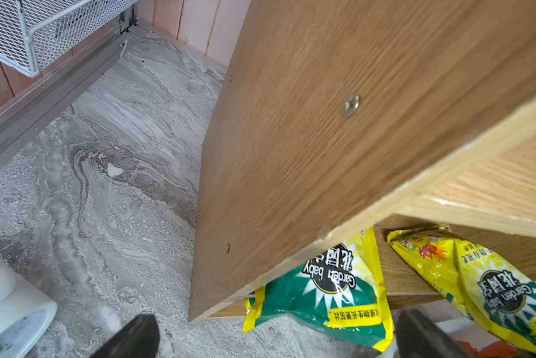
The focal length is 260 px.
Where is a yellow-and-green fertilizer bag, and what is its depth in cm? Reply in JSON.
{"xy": [503, 301], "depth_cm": 22.0}
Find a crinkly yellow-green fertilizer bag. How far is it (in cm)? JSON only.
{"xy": [330, 293], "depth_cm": 18.6}
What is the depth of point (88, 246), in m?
0.301
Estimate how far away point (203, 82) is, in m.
0.514
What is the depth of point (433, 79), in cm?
6.6
